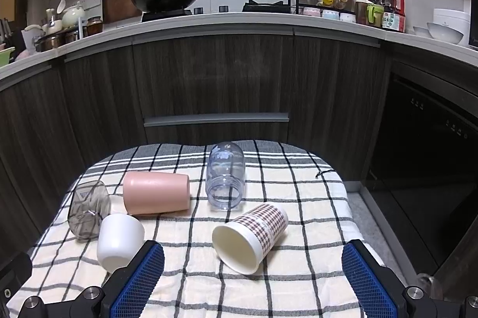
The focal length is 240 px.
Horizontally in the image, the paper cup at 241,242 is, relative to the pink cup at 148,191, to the right.
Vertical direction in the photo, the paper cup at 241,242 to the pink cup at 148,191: up.
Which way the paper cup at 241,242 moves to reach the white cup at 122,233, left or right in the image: left.
